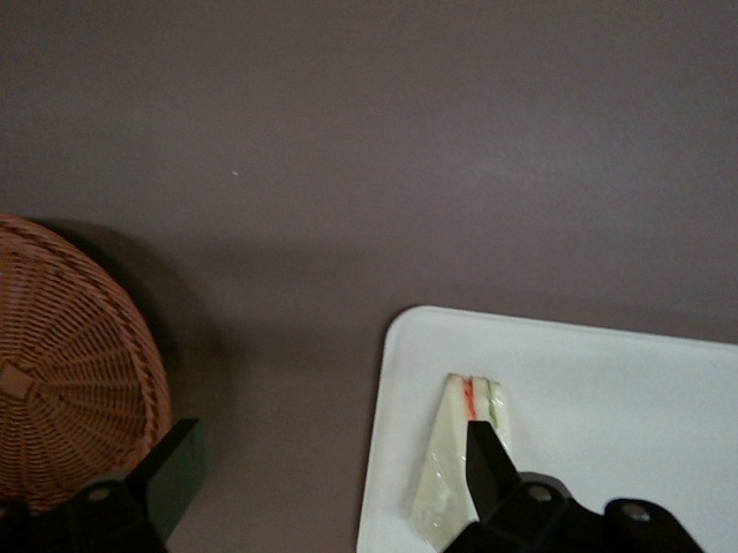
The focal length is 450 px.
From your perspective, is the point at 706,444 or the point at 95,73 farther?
the point at 706,444

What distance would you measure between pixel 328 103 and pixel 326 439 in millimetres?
285

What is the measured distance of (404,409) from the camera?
388 millimetres

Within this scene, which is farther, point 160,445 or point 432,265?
point 432,265

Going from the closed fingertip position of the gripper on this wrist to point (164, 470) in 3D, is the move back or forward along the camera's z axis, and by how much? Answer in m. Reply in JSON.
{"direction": "back", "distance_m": 0.045}

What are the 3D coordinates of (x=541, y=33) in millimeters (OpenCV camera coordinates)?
(128, -188, 336)

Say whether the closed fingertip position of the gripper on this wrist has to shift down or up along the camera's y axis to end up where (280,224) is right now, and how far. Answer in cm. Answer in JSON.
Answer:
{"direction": "up", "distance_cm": 10.0}

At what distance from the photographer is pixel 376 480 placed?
1.314 ft

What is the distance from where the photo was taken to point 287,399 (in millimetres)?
392

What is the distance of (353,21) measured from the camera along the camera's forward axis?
337 millimetres

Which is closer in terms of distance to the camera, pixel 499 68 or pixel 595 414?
pixel 499 68

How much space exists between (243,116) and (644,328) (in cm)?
37.1

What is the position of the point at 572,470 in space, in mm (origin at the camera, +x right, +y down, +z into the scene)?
(179, 168, 396)

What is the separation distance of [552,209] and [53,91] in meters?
0.405

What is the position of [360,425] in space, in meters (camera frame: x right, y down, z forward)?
(-0.010, 0.127, 0.395)

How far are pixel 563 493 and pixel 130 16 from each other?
1.354ft

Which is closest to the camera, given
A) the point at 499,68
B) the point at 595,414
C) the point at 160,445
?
the point at 160,445

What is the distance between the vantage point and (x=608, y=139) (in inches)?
13.72

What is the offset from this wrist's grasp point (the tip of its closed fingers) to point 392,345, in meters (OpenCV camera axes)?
(0.029, 0.000, 0.212)

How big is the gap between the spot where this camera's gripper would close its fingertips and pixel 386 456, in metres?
0.256

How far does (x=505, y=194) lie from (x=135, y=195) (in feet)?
0.981

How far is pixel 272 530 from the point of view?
416mm

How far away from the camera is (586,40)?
1.103 feet

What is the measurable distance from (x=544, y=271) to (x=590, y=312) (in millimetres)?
54

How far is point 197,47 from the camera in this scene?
341 mm

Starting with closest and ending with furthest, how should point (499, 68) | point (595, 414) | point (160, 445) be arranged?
point (160, 445), point (499, 68), point (595, 414)

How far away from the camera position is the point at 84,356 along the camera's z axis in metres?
0.371
